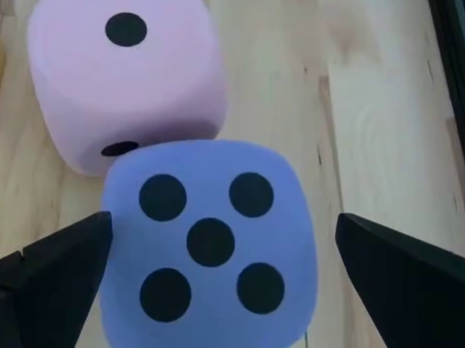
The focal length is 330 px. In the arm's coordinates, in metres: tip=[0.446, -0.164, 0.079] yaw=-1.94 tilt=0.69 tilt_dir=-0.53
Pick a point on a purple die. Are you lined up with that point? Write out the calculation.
Purple die: pixel (207, 241)
Spot straight below the gripper: (223, 226)
Error right in the image ≈ -0.006 m
Error up in the image ≈ -0.006 m
Image right, in the arm's axes = (cos(yaw), sin(yaw)) = (cos(-1.94), sin(-1.94)) = (-0.361, -0.933)
Image up, in the arm's axes = (-sin(yaw), cos(yaw)) = (0.933, -0.361)
Move = error right × image right + error up × image up = -0.006 × (-0.361, -0.933) + (-0.006) × (0.933, -0.361) = (-0.003, 0.008) m
Goal = tip + move = (0.446, -0.164) + (-0.003, 0.008) = (0.443, -0.156) m
Length of the move = √((-0.003)² + 0.008²) = 0.009 m
Lined up (within 0.02 m)? 0.009 < 0.02, so yes
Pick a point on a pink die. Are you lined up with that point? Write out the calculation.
Pink die: pixel (125, 74)
Spot straight below the gripper: (223, 226)
Error right in the image ≈ -0.039 m
Error up in the image ≈ 0.059 m
Image right, in the arm's axes = (cos(yaw), sin(yaw)) = (cos(-1.94), sin(-1.94)) = (-0.361, -0.933)
Image up, in the arm's axes = (-sin(yaw), cos(yaw)) = (0.933, -0.361)
Move = error right × image right + error up × image up = -0.039 × (-0.361, -0.933) + 0.059 × (0.933, -0.361) = (0.069, 0.015) m
Goal = tip + move = (0.446, -0.164) + (0.069, 0.015) = (0.515, -0.149) m
Length of the move = √(0.069² + 0.015²) = 0.071 m
Lined up (within 0.02 m)? 0.071 ≥ 0.02, so no
